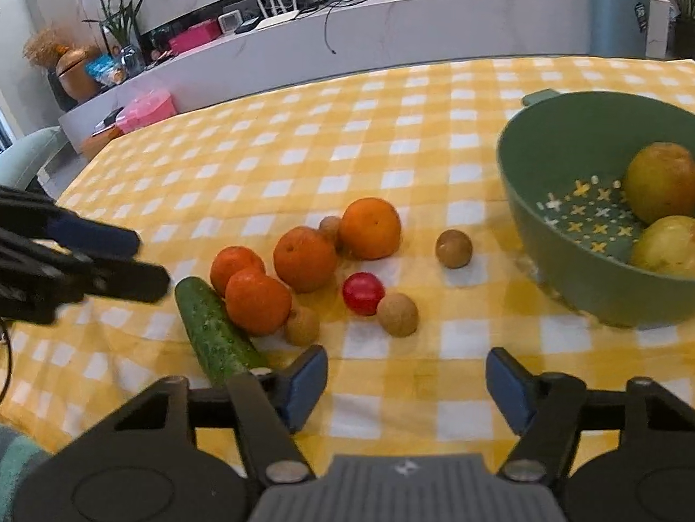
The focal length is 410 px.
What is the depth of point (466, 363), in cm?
23.4
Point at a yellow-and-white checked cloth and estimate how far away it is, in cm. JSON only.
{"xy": [358, 133], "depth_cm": 44.1}
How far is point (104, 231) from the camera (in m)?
0.18
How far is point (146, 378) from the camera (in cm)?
25.6
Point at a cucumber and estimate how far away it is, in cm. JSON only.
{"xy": [213, 333], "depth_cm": 23.5}
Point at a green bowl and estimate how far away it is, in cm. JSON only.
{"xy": [575, 273], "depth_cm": 19.8}
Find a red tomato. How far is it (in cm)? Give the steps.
Location: (363, 293)
Edge pixels: (352, 311), (372, 273)
Size in pixels = sqrt((372 - 352)**2 + (311 - 273)**2) = 43 px
Real size ~ 2.8 cm
Depth = focal length * real size / size in pixels = 410 * 2.8 / 43 = 26.7 cm
